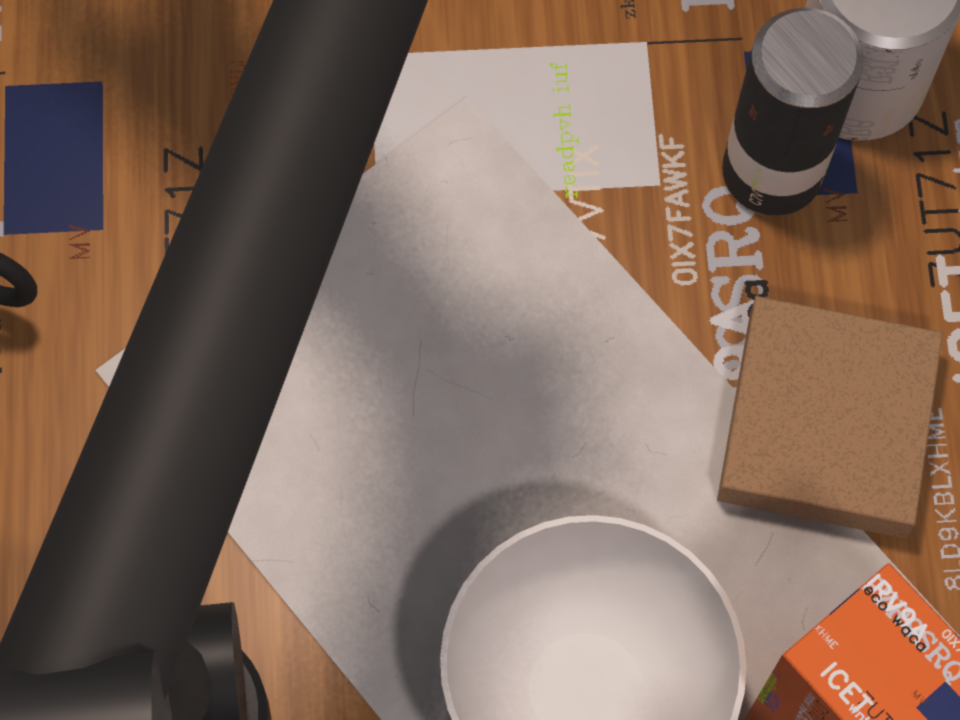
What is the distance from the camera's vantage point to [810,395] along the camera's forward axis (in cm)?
116.3

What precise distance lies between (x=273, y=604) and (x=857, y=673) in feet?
1.02

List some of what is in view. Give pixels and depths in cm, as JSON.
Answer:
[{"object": "box", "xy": [831, 417], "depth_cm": 115.9}]

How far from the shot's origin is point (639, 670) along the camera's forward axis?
3.721 feet

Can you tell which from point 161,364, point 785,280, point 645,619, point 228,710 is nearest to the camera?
point 161,364

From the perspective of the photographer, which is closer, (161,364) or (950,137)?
(161,364)

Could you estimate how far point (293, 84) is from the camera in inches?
30.35

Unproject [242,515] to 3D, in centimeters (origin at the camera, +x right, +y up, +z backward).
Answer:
(-11.8, -7.7, -116.3)

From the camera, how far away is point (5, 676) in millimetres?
654

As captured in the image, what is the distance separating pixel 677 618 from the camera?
112.6cm

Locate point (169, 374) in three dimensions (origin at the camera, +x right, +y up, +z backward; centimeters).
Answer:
(-9.4, -0.4, -70.9)

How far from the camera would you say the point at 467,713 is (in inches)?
43.16

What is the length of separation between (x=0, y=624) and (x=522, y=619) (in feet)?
0.83

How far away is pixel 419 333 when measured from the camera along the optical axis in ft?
3.93

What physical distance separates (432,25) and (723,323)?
228 millimetres

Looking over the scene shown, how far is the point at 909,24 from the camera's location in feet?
3.75

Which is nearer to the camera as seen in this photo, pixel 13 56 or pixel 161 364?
pixel 161 364

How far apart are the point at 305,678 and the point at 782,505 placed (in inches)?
9.76
